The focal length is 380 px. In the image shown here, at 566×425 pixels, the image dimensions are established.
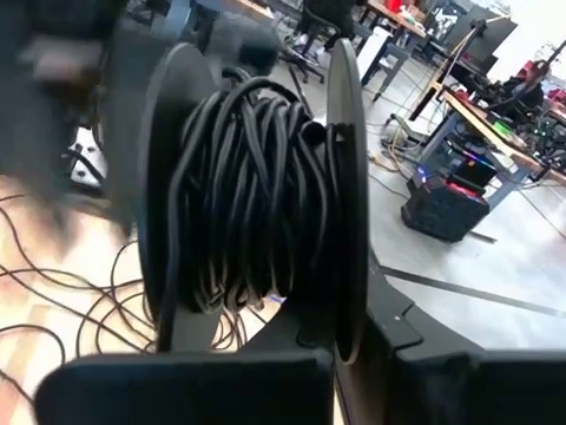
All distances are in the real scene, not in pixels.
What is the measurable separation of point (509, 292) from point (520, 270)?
45.3 centimetres

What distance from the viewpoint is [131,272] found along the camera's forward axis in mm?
425

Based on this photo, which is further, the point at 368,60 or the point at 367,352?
the point at 368,60

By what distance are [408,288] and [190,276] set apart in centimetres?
215.3

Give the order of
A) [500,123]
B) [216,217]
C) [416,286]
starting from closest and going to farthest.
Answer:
[216,217], [416,286], [500,123]

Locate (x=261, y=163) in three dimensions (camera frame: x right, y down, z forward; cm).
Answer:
(-0.5, -1.2, 9.3)

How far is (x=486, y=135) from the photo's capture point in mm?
2663

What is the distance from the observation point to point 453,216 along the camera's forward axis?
261.1cm

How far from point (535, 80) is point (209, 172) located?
391.9 cm

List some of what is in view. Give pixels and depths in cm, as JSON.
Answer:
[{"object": "black reel", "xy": [256, 202], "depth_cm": 9.4}]

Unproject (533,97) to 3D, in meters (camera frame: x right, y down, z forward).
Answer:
(2.176, -0.998, 3.180)

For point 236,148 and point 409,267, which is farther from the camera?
point 409,267

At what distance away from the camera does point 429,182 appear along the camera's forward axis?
2611 mm

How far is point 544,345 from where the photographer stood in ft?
7.516

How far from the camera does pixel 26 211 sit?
1.377 ft

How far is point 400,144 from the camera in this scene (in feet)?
12.047

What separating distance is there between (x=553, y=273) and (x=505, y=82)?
1737 mm

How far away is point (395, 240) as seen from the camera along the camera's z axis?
2.416 meters
